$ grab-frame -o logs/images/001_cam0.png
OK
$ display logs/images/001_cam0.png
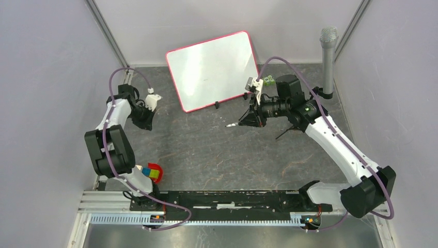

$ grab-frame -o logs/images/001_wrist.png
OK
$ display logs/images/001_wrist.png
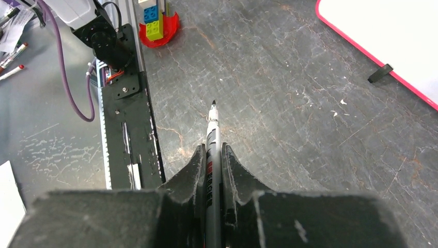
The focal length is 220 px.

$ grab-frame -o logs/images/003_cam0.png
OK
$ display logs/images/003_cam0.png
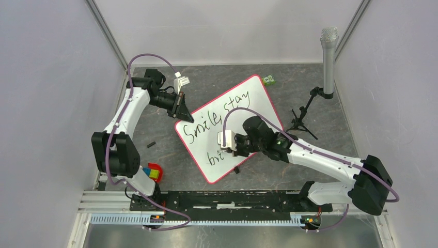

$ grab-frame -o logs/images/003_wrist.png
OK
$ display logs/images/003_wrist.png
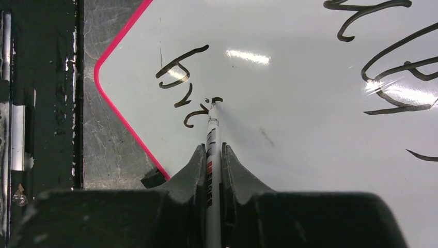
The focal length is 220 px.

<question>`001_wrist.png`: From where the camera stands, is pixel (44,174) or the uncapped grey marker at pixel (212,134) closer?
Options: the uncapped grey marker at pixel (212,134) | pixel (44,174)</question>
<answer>the uncapped grey marker at pixel (212,134)</answer>
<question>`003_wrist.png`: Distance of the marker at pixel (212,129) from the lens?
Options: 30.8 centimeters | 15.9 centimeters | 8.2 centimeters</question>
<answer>15.9 centimeters</answer>
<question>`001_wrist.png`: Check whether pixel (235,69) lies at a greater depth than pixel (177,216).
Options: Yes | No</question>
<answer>Yes</answer>
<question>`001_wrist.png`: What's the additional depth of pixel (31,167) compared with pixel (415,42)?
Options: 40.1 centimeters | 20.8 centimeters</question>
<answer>20.8 centimeters</answer>
